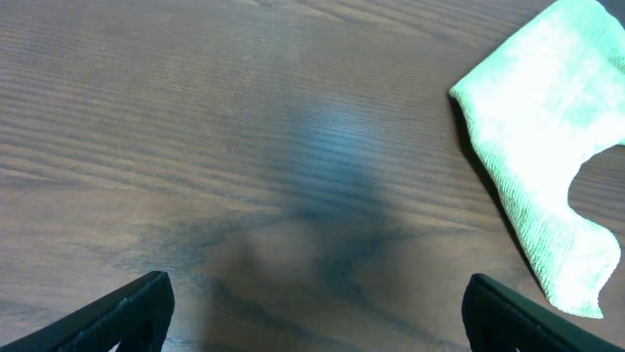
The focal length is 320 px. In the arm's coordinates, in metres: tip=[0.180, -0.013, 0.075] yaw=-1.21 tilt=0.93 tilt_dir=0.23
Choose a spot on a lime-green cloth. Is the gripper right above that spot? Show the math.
Lime-green cloth: pixel (541, 96)
Spot straight below the gripper: (285, 309)
Gap right in the image ~ 0.208 m
Gap up in the image ~ 0.168 m
Image right, in the arm's axes = (cos(yaw), sin(yaw)) = (cos(-1.21), sin(-1.21)) = (0.353, -0.936)
Image up, in the arm's axes = (-sin(yaw), cos(yaw)) = (0.936, 0.353)
Move = gap right * image right + gap up * image up = 0.208 * (0.353, -0.936) + 0.168 * (0.936, 0.353) = (0.231, -0.135) m
Target = tip + move = (0.180, -0.013) + (0.231, -0.135) = (0.411, -0.148) m
Length of the move = sqrt(0.231**2 + (-0.135)**2) = 0.268 m
Lined up (within 0.02 m)? 0.268 >= 0.02, so no
